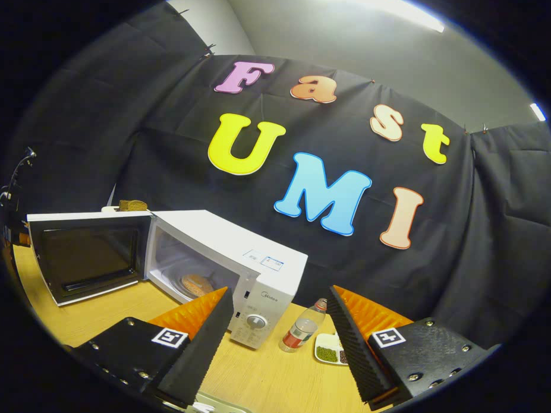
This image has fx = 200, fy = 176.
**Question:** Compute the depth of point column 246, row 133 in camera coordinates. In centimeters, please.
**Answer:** ~85 centimeters

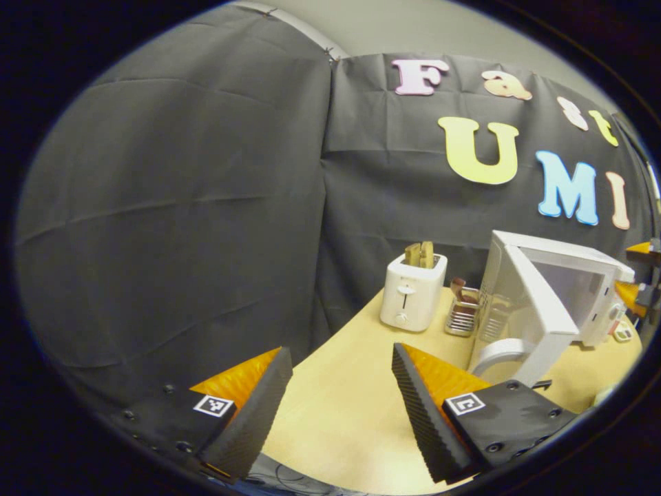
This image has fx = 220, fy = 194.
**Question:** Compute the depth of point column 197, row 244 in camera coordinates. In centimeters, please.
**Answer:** ~52 centimeters

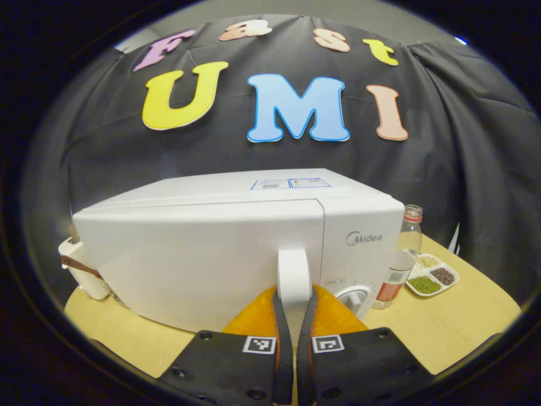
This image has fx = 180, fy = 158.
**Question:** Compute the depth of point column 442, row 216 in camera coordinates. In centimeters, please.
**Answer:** ~56 centimeters

